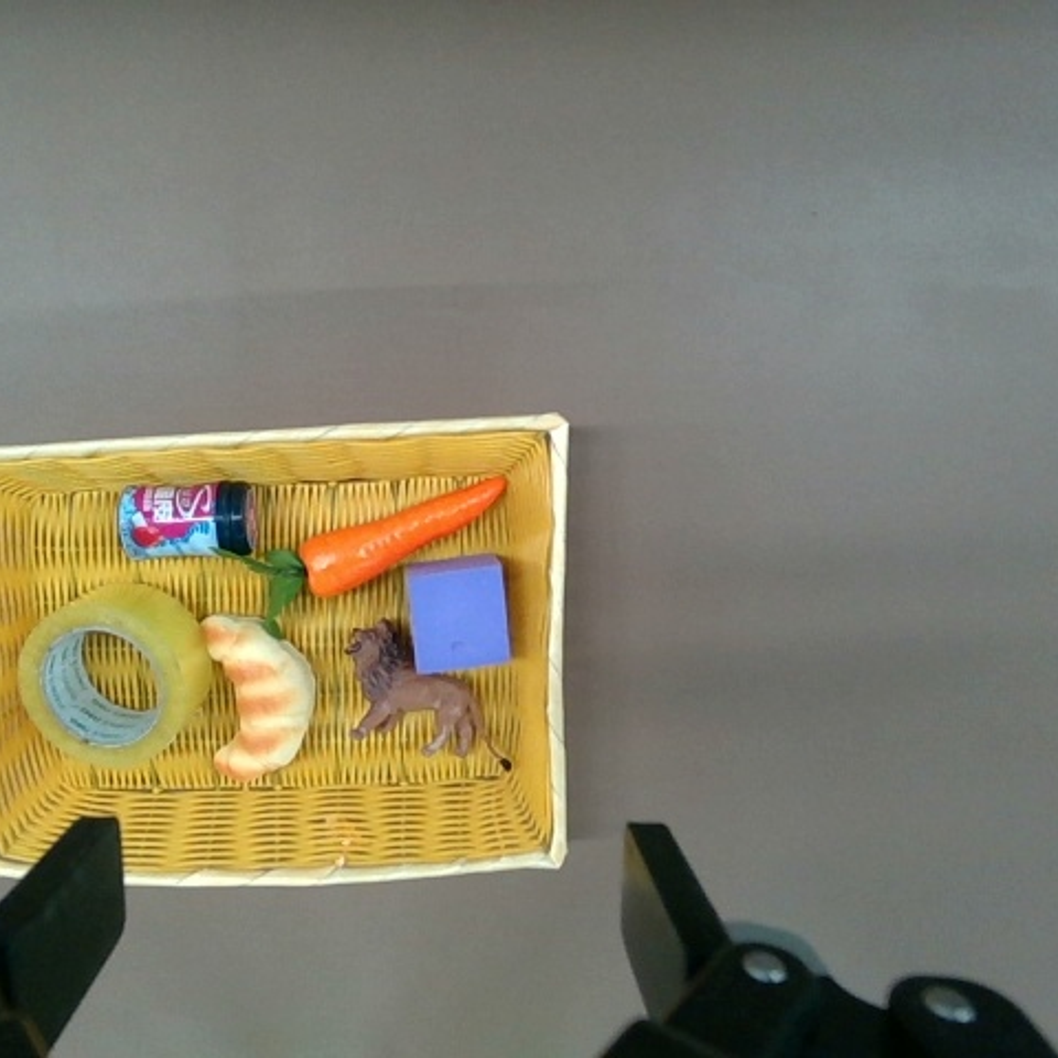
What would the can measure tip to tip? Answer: 8.6 cm
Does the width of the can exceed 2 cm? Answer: yes
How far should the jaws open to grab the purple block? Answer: 6.0 cm
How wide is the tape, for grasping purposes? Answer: 11.9 cm
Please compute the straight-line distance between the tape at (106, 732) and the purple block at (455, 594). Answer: 25.2 cm
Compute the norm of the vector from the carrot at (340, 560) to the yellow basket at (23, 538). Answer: 22.0 cm
